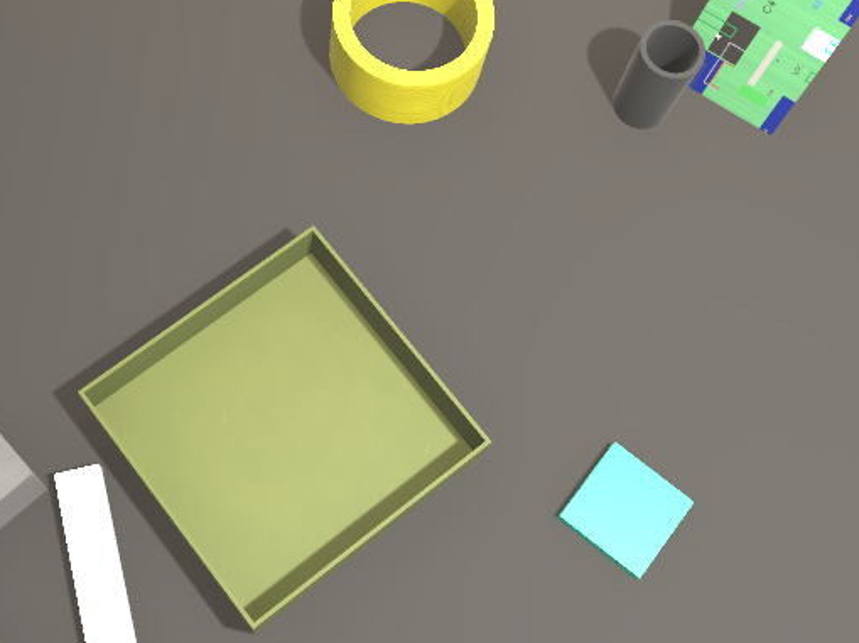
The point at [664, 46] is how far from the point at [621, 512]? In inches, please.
10.8
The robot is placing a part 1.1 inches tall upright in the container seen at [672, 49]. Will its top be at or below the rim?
Yes.
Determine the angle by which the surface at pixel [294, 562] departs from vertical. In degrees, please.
90
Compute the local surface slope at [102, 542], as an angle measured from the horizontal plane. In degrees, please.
0
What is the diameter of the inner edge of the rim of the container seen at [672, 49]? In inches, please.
1.2
